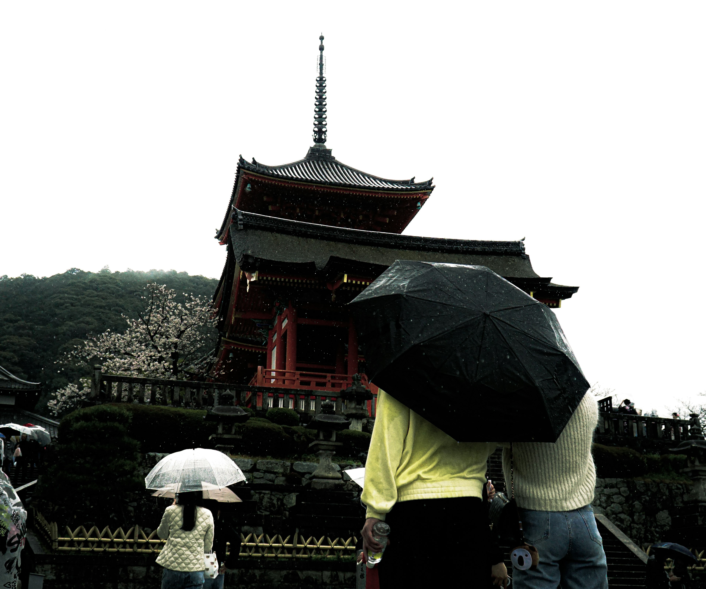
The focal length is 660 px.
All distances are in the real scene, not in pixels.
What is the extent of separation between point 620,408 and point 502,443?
17.9 m

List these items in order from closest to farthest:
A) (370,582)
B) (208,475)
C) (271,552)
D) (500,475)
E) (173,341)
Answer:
(370,582) < (208,475) < (271,552) < (500,475) < (173,341)

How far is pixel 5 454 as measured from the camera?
19.8 metres

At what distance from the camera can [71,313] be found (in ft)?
164

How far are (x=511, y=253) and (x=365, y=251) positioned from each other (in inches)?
203

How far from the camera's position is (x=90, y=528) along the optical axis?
987 centimetres

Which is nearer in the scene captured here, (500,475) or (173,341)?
(500,475)

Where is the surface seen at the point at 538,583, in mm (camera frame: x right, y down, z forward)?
(840, 1306, 2971)

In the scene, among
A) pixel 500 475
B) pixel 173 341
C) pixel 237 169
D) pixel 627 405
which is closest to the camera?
pixel 500 475

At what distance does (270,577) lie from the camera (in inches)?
352

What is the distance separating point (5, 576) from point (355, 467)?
9.04 metres

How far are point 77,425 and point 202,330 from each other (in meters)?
33.4

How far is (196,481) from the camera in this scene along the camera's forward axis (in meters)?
6.53

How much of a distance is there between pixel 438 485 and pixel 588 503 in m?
0.91

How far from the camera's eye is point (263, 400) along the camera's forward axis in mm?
14336

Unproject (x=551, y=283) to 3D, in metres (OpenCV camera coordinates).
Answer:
(5.85, -0.31, 19.38)

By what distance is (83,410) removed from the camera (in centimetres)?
1059

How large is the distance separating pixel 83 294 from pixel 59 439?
46.1m

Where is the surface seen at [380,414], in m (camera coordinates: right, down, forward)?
(0.12, 0.51, 2.79)

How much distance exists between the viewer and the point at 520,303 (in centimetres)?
310

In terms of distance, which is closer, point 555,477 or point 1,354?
point 555,477

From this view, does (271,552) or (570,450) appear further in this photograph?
(271,552)

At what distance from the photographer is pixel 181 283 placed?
195ft
